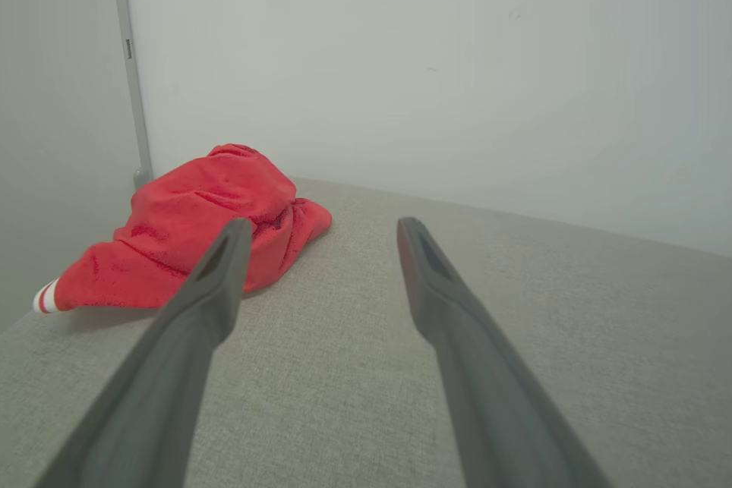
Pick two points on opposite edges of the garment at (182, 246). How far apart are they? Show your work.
Real span ≈ 21.2 cm
Endpoints: (62, 310), (295, 188)
Span in the image = √((295 − 62)² + (310 − 188)²) = 263 px
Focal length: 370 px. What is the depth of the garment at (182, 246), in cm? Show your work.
Depth = focal length × real span ÷ span in the image = 370 × 21.2 ÷ 263 = 29.8 cm
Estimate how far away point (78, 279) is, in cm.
27.5
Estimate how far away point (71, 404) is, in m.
0.229
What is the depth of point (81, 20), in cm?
65.6
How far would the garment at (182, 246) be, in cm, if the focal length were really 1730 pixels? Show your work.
Depth = focal length × real span ÷ span in the image = 1730 × 21.2 ÷ 263 = 139.5 cm
